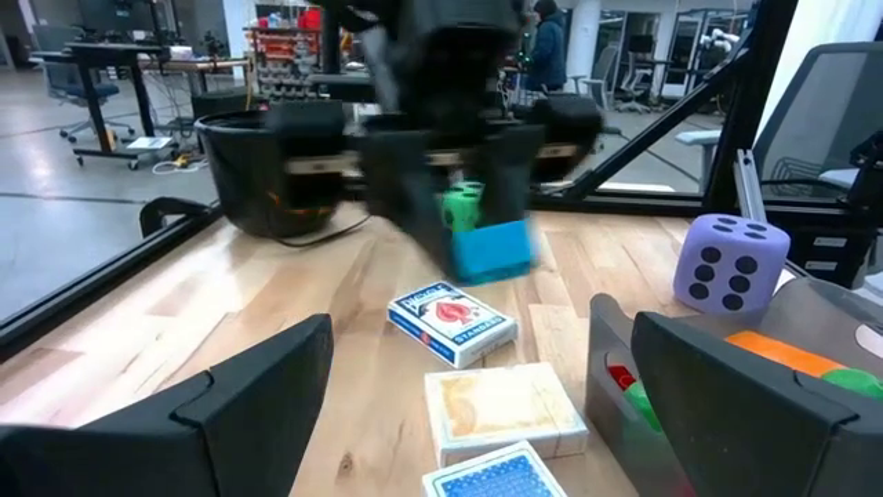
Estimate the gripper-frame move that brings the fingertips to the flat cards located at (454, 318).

Left 0.1 in, then down 5.0 in, then forward 9.5 in.

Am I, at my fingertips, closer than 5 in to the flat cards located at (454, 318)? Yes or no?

No.

